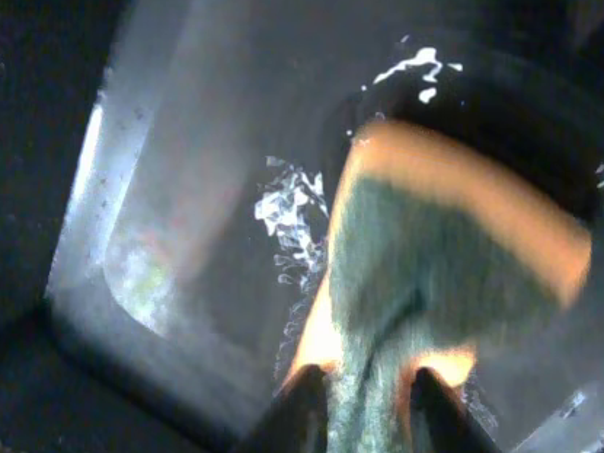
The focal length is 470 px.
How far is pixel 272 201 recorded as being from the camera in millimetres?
135

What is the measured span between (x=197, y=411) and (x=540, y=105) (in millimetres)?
153

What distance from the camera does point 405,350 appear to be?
0.309ft

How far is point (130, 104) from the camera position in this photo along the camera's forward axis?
140 mm

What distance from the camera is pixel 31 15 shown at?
0.11 meters

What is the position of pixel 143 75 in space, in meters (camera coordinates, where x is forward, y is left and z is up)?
(0.135, 0.043, 0.041)

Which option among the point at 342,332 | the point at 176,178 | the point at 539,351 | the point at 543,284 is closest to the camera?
the point at 543,284

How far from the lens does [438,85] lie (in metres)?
0.11

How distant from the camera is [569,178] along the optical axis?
103 mm

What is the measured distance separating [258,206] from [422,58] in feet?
0.20

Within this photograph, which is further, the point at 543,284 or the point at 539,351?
the point at 539,351

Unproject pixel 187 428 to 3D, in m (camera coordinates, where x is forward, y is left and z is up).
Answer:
(0.182, 0.042, -0.075)

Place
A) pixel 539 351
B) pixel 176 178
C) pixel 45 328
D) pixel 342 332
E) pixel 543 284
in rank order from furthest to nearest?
pixel 45 328
pixel 176 178
pixel 539 351
pixel 342 332
pixel 543 284

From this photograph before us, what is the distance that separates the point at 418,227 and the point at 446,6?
0.05 m

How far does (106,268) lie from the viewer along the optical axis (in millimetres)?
167

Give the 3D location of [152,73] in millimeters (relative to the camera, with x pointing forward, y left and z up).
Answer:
(134, 40, 41)

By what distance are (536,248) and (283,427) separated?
0.05m

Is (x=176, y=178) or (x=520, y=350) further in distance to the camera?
(x=176, y=178)

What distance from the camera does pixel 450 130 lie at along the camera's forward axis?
0.360 feet

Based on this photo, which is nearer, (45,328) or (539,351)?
(539,351)

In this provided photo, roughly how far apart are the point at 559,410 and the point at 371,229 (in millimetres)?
85

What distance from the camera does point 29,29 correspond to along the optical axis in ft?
0.37

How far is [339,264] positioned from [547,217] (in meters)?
0.04
